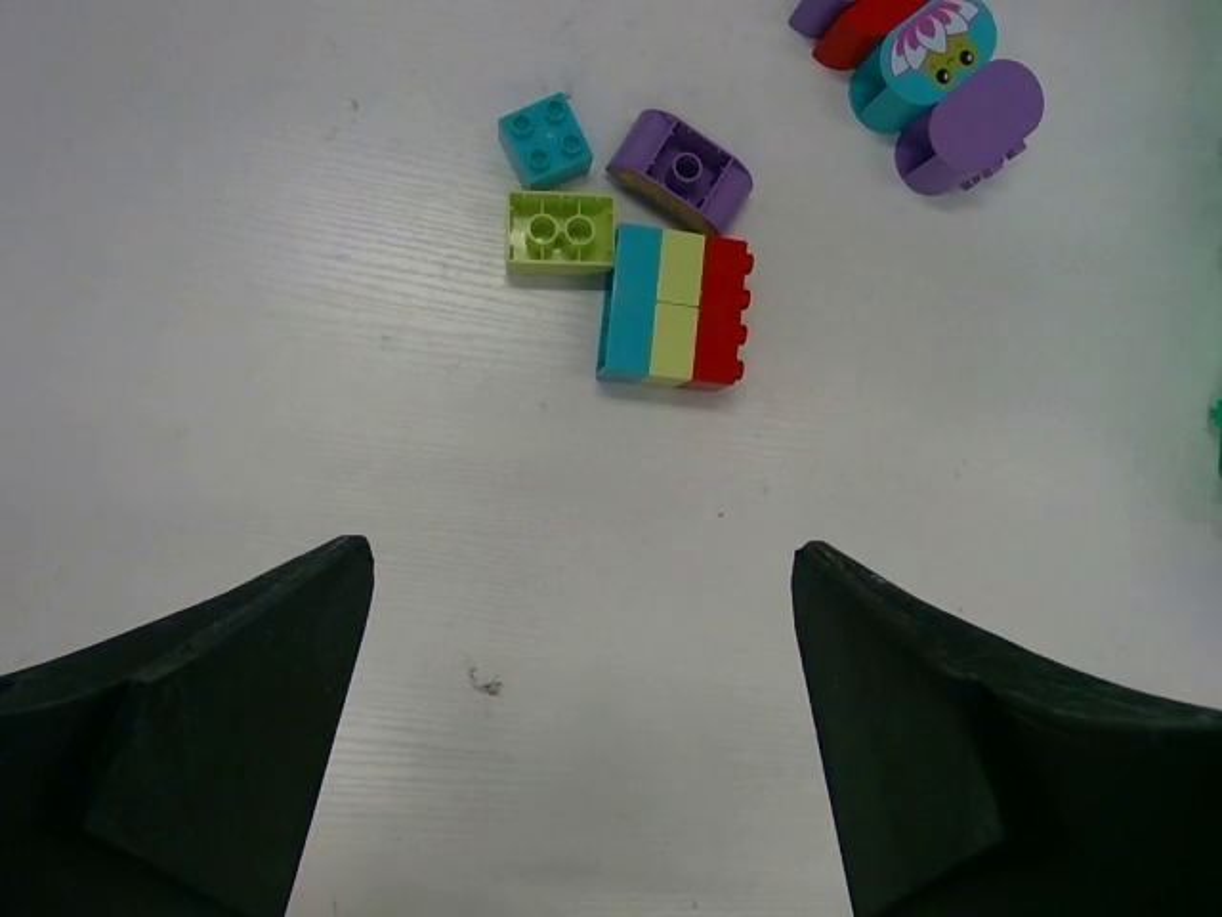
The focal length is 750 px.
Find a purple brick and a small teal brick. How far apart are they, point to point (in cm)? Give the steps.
Purple brick: at (663, 161), depth ~ 33.3 cm
Small teal brick: at (545, 144), depth ~ 32.3 cm
Difference across the image ~ 5.2 cm
Depth difference = 33.3 - 32.3 = 1.0 cm
Total distance = sqrt(difference across the image**2 + depth difference**2) = sqrt(5.2**2 + 1.0**2) = 5.3 cm
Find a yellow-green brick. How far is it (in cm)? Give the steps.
Location: (680, 276)
Edges: (678, 305), (684, 233)
Size in pixels = sqrt((684 - 678)**2 + (305 - 233)**2) = 72 px
Actual size ~ 3.1 cm
Depth = focal length * actual size / size in pixels = 750 * 3.1 / 72 = 32.3 cm
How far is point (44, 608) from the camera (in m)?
0.31
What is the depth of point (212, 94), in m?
0.32
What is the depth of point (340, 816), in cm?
32.8
